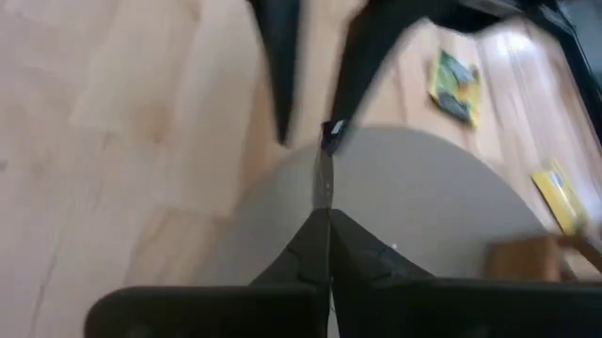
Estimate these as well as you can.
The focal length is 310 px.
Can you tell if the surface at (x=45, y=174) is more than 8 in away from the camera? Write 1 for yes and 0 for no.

0

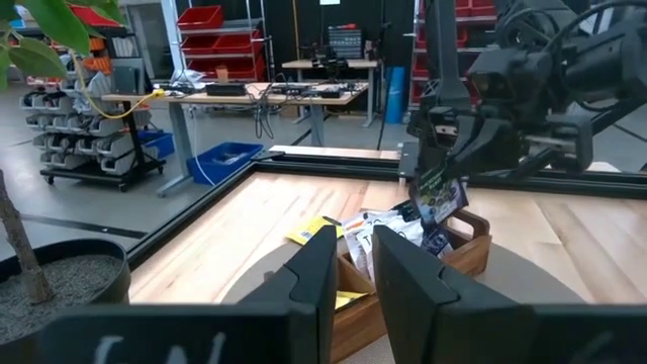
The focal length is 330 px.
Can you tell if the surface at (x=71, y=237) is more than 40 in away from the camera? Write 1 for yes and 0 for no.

1

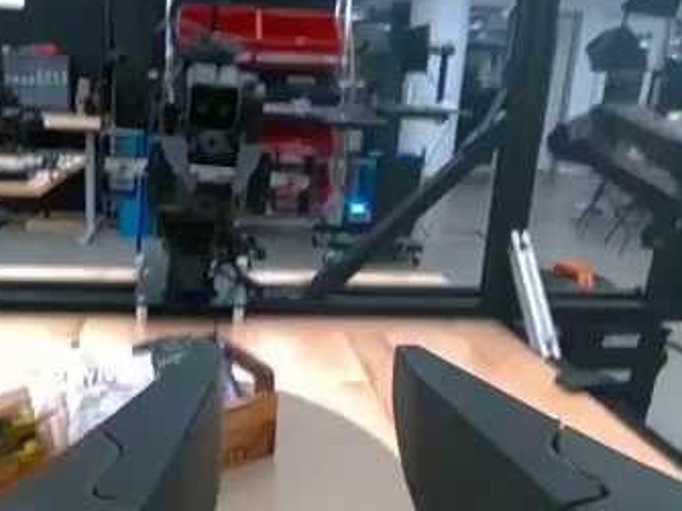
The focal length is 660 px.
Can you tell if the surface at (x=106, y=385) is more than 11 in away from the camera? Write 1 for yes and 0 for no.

1

